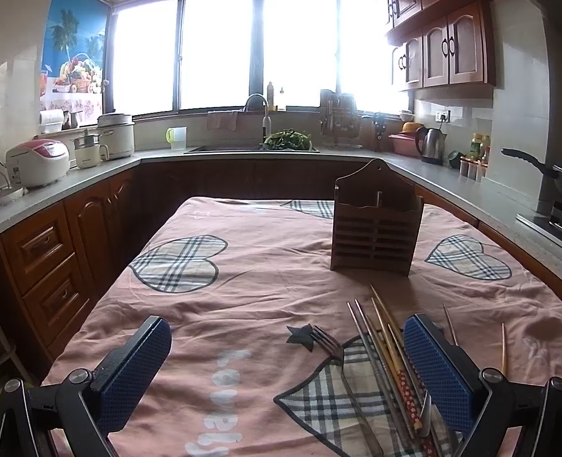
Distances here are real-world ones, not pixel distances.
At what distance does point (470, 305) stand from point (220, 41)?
2.445 metres

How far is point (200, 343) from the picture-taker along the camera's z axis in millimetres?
302

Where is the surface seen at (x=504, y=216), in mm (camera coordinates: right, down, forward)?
(631, -38, 612)

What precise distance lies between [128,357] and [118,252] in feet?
4.941

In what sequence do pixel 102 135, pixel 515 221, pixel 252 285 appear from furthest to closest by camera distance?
pixel 102 135 > pixel 515 221 > pixel 252 285

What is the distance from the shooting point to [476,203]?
2.348ft

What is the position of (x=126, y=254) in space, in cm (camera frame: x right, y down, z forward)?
(-87.6, 14.3, 142.1)

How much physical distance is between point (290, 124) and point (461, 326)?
191.0 centimetres

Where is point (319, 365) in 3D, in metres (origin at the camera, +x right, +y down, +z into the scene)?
(0.041, 0.148, 0.279)

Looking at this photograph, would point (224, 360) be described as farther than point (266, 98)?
No

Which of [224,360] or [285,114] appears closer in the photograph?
[224,360]

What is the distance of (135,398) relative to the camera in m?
0.071

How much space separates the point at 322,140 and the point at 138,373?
2.031 meters

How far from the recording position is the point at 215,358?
28.3cm

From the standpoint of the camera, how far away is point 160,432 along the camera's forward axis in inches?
7.26

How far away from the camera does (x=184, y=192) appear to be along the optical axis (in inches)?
63.16

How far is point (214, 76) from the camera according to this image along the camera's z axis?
2.055 m

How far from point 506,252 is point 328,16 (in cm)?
228.5

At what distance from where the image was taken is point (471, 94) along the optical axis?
3.881 feet

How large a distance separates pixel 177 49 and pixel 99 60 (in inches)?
28.49

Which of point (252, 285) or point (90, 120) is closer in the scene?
point (252, 285)

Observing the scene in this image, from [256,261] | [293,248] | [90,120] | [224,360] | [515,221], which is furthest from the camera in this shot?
[90,120]

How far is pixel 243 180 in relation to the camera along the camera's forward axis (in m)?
1.587
